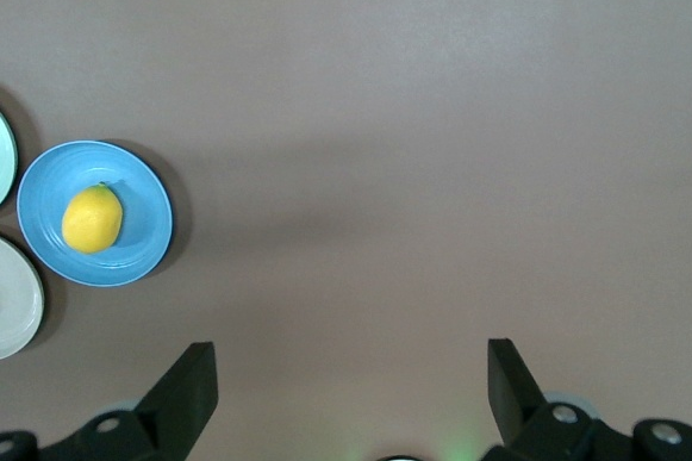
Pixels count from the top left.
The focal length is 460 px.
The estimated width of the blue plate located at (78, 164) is 19.6 cm.
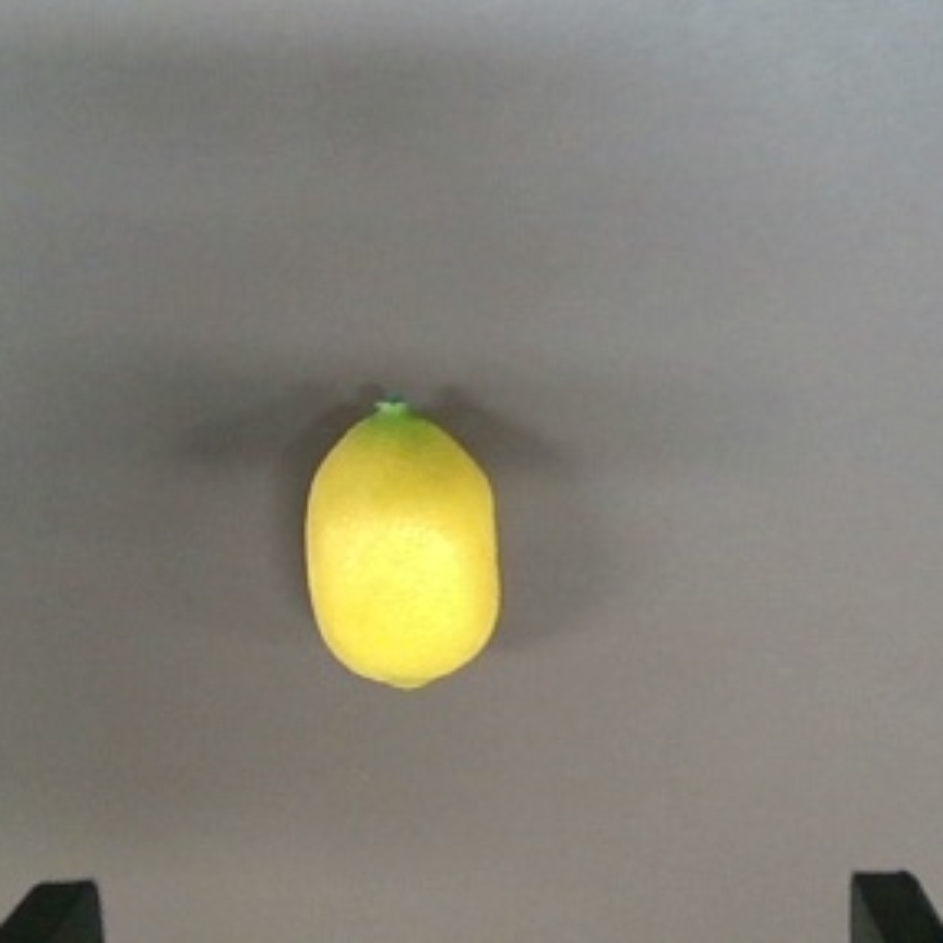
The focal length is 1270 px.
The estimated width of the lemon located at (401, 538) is 5.6 cm.
